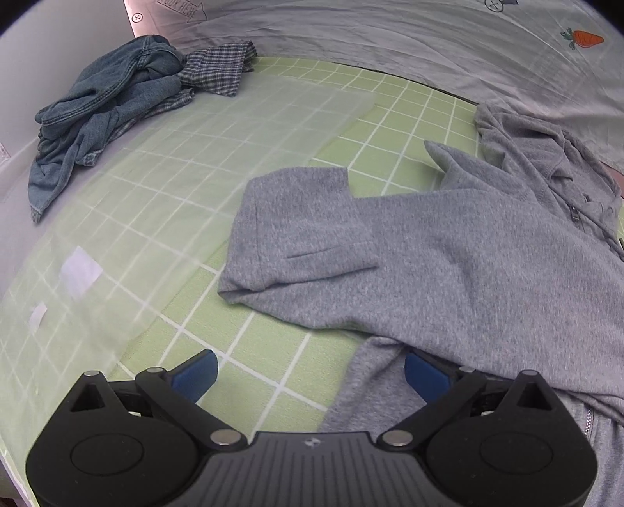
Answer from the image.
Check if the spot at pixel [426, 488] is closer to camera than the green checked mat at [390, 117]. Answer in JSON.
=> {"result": true}
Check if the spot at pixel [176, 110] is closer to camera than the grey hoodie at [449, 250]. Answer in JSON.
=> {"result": false}
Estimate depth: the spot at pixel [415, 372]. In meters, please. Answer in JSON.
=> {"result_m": 0.125}
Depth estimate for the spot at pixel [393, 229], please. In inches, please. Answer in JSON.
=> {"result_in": 7.7}
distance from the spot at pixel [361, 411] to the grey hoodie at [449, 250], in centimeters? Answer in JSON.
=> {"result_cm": 11.6}
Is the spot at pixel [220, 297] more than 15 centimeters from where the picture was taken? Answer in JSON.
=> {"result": true}
